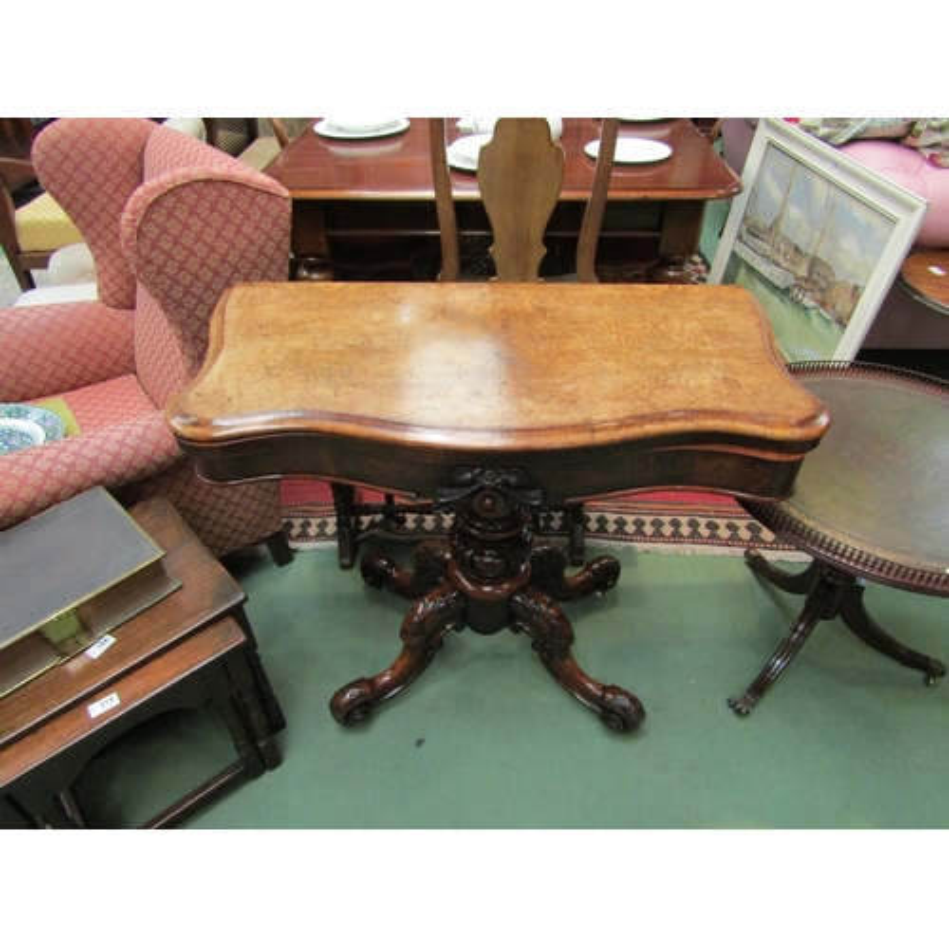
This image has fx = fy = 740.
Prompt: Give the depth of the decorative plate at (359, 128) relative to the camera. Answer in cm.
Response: 194.0 cm

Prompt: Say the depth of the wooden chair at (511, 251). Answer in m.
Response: 1.437 m

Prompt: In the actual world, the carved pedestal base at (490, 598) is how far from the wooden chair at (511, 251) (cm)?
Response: 67.7 cm

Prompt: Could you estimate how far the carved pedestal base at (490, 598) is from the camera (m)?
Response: 1.416 m

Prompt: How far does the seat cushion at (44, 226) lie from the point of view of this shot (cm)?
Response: 236.1 cm

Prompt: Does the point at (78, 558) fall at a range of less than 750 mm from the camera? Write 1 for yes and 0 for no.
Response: 0

